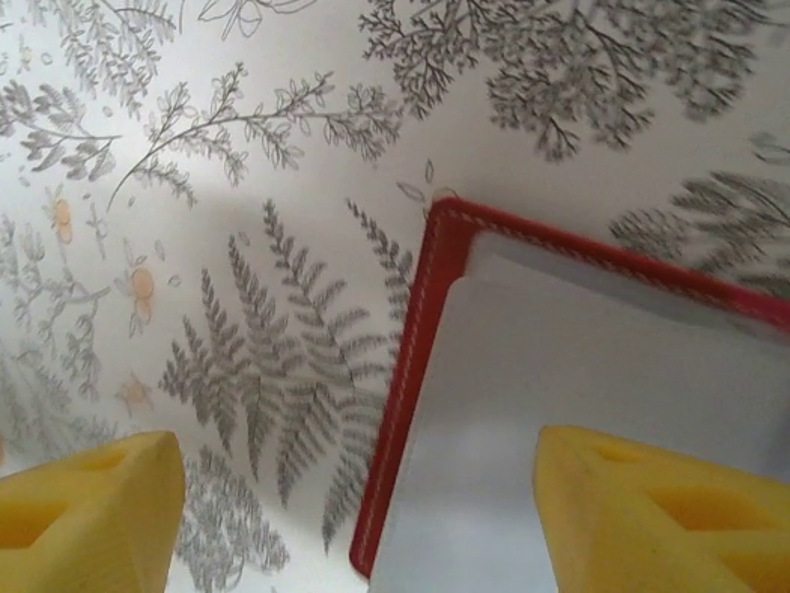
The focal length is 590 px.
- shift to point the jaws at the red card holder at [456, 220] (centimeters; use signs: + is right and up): (+2.2, +1.8)
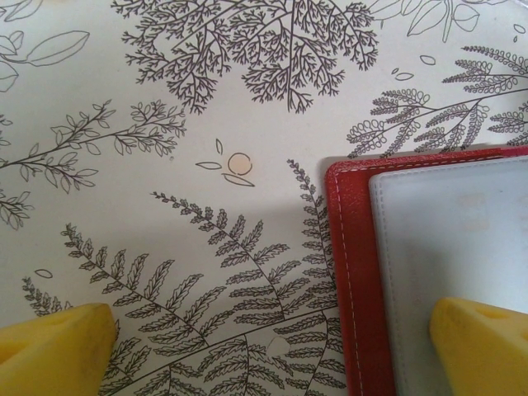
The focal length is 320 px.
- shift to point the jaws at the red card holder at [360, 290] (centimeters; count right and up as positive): (+2.7, +0.4)
